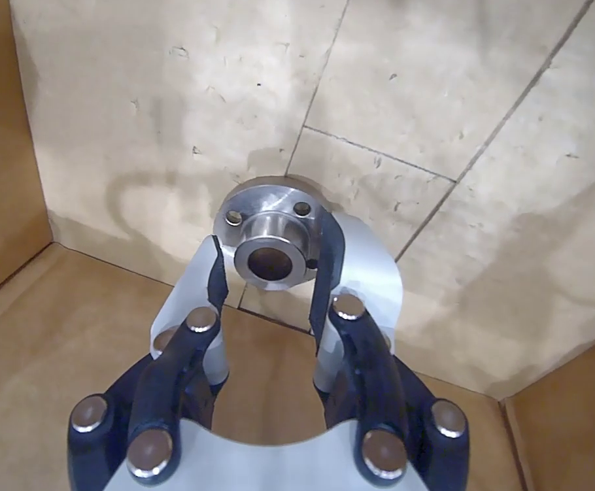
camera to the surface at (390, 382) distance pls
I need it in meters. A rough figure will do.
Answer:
Maybe 0.07 m.
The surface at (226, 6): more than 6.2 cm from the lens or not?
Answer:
yes
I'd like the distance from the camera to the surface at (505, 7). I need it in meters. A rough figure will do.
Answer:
Somewhere near 0.09 m.
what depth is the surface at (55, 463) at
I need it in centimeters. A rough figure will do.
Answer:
That's 12 cm.
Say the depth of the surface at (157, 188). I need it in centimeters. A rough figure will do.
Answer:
About 15 cm from the camera.
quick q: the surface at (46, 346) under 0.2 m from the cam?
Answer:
yes
